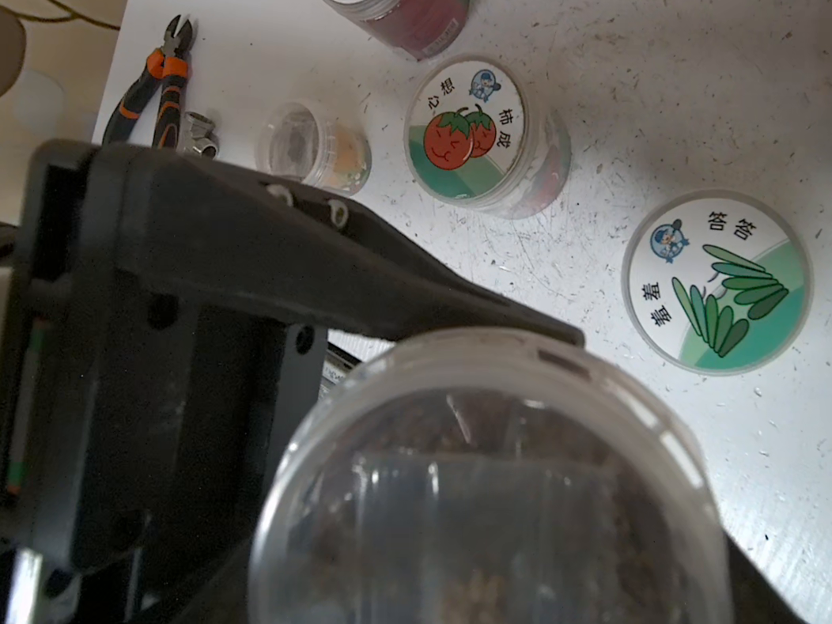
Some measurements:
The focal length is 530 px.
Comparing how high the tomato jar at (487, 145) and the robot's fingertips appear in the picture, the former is higher.
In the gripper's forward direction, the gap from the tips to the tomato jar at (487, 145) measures 23.1 centimetres.
